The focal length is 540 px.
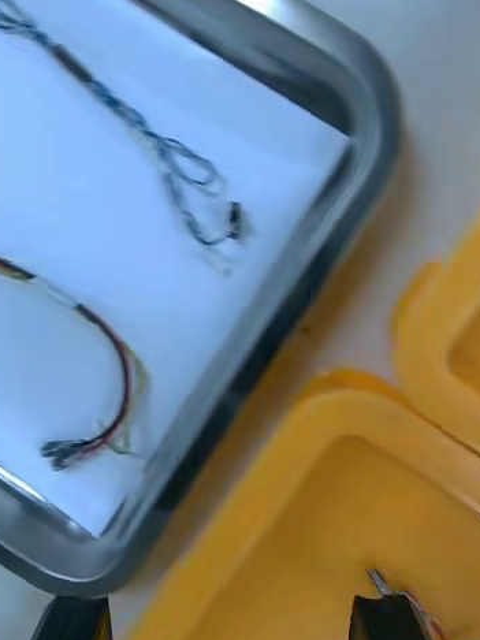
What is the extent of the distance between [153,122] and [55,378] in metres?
0.121

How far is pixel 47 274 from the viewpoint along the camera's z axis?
0.240m

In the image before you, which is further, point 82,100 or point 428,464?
point 82,100

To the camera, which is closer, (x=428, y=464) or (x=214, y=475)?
(x=428, y=464)

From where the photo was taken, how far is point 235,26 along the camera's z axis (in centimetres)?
20.4

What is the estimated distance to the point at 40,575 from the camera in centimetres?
23.3

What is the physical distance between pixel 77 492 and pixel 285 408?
0.110m

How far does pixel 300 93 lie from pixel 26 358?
0.540 feet

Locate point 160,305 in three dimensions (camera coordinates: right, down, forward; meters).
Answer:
(-0.034, -0.006, 0.236)

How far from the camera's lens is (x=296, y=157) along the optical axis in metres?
0.219

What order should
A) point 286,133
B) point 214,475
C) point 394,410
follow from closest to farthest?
point 394,410 < point 286,133 < point 214,475

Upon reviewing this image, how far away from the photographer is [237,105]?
0.720 ft

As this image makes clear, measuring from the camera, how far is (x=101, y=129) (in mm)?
228

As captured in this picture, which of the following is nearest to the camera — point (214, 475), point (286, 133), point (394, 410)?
point (394, 410)

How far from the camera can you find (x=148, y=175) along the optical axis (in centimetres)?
22.8

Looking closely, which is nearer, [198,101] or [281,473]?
[281,473]

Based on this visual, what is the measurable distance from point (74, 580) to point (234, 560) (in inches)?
3.77

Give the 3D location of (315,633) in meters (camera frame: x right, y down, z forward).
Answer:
(0.036, 0.149, 0.247)

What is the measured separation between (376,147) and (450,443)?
0.102 metres

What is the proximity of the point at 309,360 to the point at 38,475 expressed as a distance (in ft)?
0.466

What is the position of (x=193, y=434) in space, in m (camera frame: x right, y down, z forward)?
(-0.019, 0.046, 0.216)

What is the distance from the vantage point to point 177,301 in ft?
0.768

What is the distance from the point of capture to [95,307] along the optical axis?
9.43 inches
